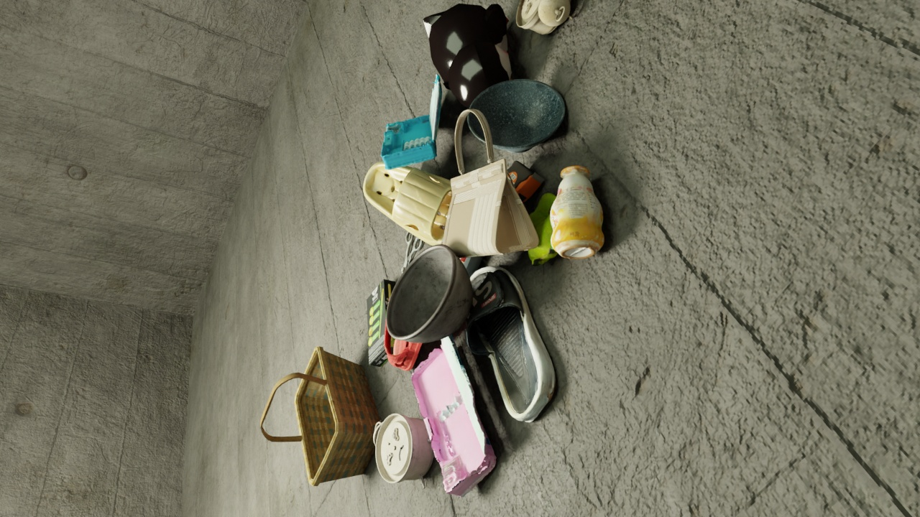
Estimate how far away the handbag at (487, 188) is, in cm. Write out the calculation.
Edges: (464, 110), (525, 251)
Physical size ≈ 20.8 cm
Size in pixels = √((525 - 464)² + (251 - 110)²) = 154 px
Focal length ≈ 660 px
Distance from the camera = focal length × physical size / size in pixels = 660 × 20.8 / 154 = 89.1 cm
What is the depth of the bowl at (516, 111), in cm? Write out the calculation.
Edges: (468, 116), (565, 115)
Physical size ≈ 13.8 cm
Size in pixels = √((565 - 468)² + (116 - 115)²) = 97 px
Distance from the camera = focal length × physical size / size in pixels = 660 × 13.8 / 97 = 93.9 cm
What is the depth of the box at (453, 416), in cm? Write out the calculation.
Edges: (431, 351), (474, 488)
Physical size ≈ 20.5 cm
Size in pixels = √((474 - 431)² + (488 - 351)²) = 144 px
Distance from the camera = focal length × physical size / size in pixels = 660 × 20.5 / 144 = 94.0 cm
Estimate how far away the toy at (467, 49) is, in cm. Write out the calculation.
Edges: (467, 4), (467, 107)
Physical size ≈ 16.3 cm
Size in pixels = 107 - 4 = 103 px
Distance from the camera = focal length × physical size / size in pixels = 660 × 16.3 / 103 = 104.4 cm
